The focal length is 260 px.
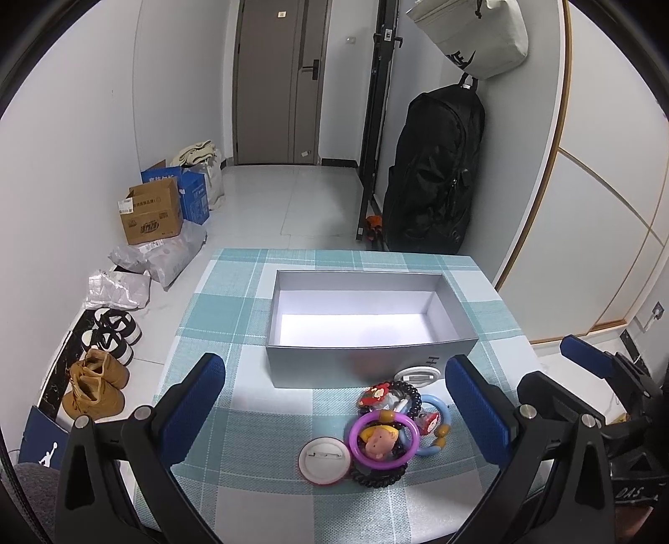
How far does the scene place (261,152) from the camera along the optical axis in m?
2.225

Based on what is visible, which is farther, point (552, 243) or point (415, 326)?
point (552, 243)

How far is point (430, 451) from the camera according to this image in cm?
17.1

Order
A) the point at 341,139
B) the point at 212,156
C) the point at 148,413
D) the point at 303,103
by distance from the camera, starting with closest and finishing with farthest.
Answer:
the point at 148,413 < the point at 212,156 < the point at 303,103 < the point at 341,139

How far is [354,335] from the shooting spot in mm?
275

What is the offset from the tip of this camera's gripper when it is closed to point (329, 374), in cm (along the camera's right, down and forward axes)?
(-0.3, 4.0, 7.7)

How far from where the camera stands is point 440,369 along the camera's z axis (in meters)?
0.221

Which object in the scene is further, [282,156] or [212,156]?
[282,156]

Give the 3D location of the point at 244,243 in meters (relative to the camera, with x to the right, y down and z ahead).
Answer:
(-0.427, -0.202, 1.176)

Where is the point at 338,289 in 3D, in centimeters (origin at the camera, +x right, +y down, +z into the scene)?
(0.5, 0.5, 27.4)

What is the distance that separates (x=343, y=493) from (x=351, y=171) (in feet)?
8.030

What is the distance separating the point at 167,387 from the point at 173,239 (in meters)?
0.946

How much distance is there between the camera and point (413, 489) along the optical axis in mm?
150

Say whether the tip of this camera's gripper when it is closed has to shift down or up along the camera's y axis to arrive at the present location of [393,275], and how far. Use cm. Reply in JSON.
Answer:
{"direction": "up", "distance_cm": 4.5}

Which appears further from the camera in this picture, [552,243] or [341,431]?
[552,243]

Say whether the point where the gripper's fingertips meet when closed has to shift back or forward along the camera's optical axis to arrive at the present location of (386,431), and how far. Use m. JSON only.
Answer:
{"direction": "forward", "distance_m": 0.036}

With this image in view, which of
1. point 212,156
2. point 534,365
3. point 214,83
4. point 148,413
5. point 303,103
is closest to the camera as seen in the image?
point 148,413

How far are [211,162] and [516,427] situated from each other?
1600mm

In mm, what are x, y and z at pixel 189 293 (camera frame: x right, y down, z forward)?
(-559, 29, 887)

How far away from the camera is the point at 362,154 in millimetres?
2061

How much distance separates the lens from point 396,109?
1.019 m

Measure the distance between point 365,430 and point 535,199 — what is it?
46.5 centimetres

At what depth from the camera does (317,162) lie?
2.325 meters

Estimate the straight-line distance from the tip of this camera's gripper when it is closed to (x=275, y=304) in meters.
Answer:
0.109

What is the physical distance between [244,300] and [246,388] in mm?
120

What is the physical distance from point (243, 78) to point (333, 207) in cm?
165.3

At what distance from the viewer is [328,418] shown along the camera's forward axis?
0.200 meters
